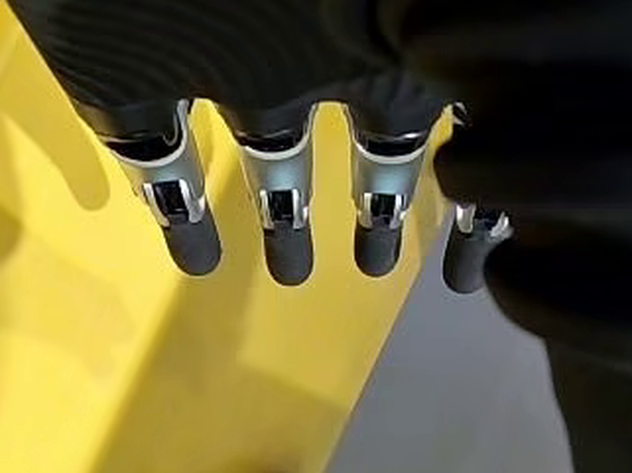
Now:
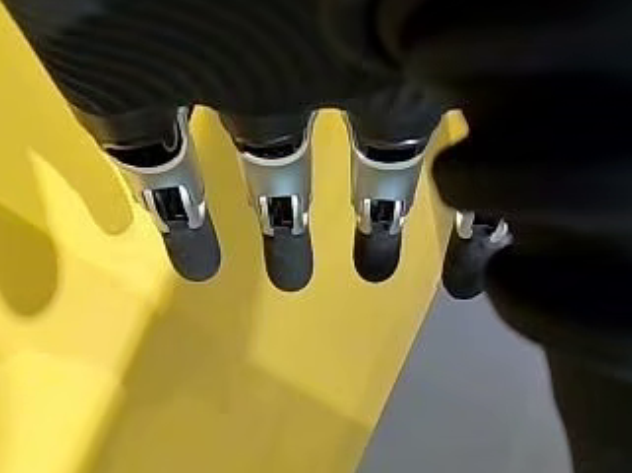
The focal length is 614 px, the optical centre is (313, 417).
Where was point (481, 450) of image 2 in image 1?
[456, 434]
